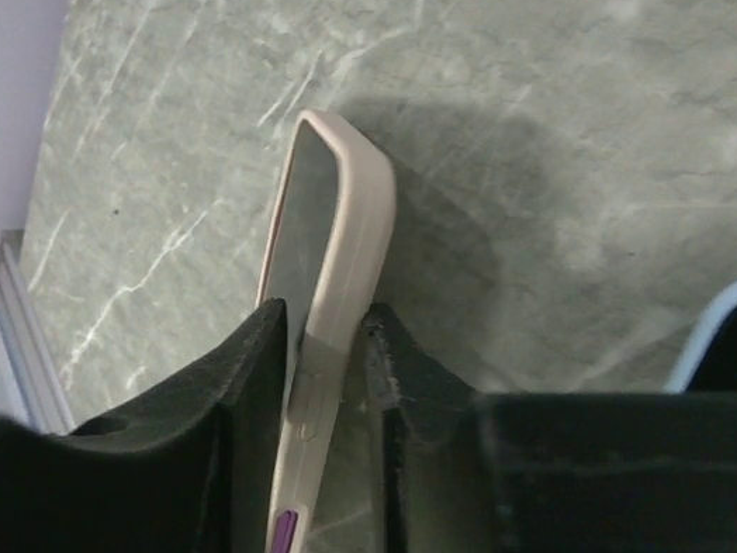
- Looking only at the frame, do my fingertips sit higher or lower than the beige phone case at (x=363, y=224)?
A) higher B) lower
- B
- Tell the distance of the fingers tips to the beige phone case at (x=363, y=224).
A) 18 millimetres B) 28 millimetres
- B
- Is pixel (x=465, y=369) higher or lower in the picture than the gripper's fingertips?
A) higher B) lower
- B
